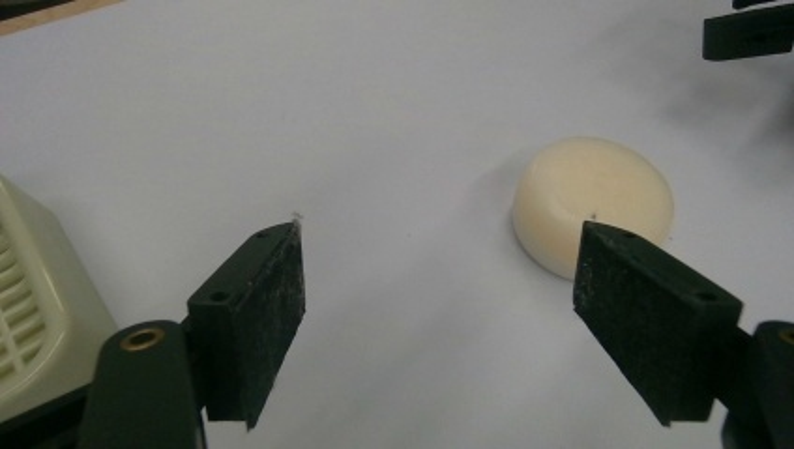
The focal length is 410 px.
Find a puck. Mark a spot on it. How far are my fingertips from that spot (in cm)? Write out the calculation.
Where the fingertips would meet: pixel (431, 251), depth ≈ 11.4 cm
Puck: pixel (592, 202), depth ≈ 17.0 cm
Forward = object depth − fingertip depth = 17.0 − 11.4 = 5.6 cm
Right of the fingertips ≈ 7.2 cm
Down from the fingertips ≈ -1.7 cm
Distance = √(forward² + right² + down²) = √(5.6² + 7.2² + (-1.7)²) = 9.3 cm
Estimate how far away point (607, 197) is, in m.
0.171
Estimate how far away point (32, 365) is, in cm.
13.0
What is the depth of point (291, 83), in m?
0.265
